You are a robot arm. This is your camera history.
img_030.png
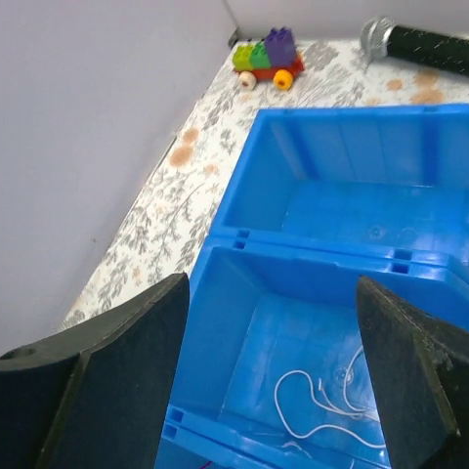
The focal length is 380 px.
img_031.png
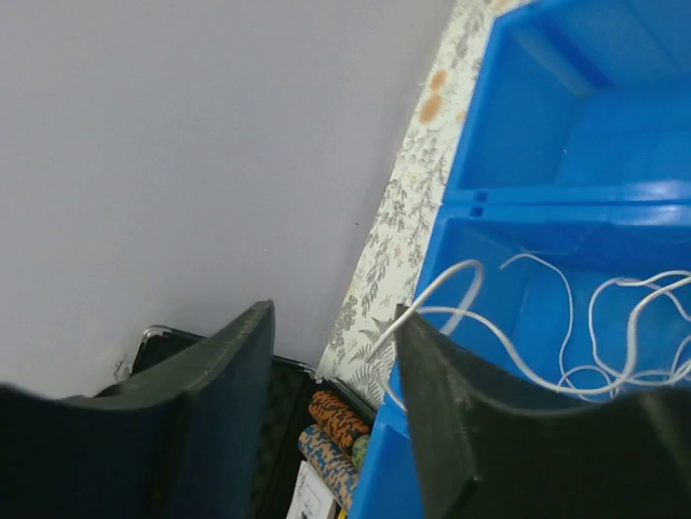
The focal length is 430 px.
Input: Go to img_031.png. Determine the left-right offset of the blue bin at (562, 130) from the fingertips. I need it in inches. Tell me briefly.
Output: Around 7.5 in right.
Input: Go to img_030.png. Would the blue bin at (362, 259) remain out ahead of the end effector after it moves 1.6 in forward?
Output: yes
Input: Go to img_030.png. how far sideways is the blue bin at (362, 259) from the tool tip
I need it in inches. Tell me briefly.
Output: Maybe 2.6 in right.
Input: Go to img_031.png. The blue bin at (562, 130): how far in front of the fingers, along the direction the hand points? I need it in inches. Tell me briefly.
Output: About 9.2 in, forward only.
